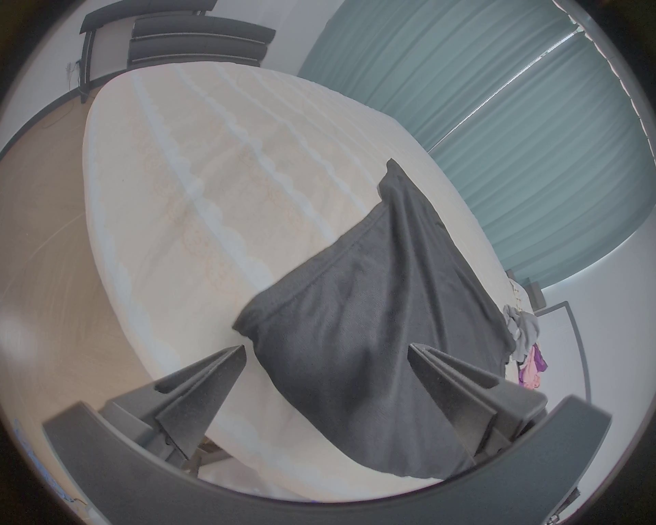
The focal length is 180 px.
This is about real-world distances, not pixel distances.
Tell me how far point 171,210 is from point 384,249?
7.40 inches

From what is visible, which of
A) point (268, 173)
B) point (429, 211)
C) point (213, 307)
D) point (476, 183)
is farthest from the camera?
point (476, 183)

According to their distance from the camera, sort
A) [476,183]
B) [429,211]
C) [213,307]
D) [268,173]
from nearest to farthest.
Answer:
1. [213,307]
2. [268,173]
3. [429,211]
4. [476,183]

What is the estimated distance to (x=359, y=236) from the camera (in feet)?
0.566

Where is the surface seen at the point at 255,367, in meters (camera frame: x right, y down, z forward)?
(-0.041, 0.059, 0.086)

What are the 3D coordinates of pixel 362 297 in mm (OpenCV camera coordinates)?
(28, 28, 138)

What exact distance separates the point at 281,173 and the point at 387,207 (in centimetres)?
14.3

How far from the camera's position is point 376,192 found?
0.237 metres

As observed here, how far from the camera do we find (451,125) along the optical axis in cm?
97.9

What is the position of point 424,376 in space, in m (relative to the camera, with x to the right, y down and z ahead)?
(0.046, 0.054, 0.069)

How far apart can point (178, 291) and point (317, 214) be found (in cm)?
12.6

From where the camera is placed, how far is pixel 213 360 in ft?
0.220

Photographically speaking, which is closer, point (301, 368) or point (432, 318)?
point (301, 368)

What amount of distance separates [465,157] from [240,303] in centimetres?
172.1

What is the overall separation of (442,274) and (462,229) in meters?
0.374

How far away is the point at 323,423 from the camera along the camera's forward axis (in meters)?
0.084

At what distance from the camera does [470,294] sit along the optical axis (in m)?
0.283

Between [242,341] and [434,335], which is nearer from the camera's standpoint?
[242,341]

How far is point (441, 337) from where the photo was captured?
0.571 ft

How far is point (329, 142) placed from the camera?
0.240m

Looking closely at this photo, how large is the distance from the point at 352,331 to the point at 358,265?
0.188 ft

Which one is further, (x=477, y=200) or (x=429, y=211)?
(x=477, y=200)

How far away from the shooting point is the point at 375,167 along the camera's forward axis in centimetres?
28.2
